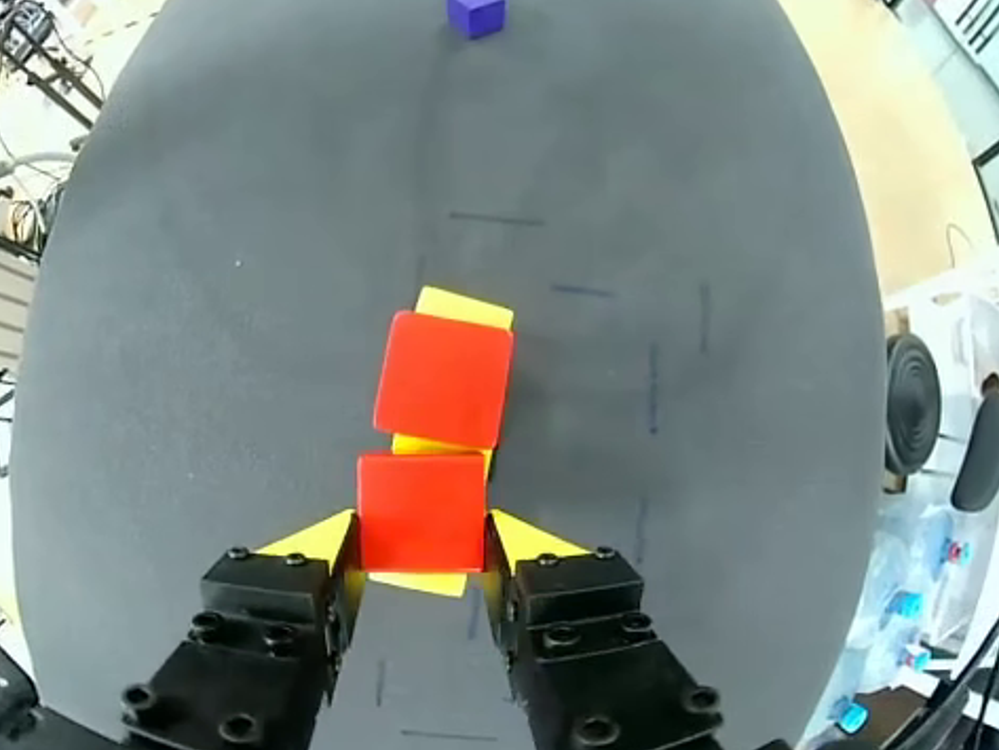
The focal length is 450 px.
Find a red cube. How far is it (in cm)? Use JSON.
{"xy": [419, 512], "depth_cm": 9.9}
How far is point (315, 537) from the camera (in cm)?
9.3
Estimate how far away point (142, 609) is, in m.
0.215
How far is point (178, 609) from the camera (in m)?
0.214
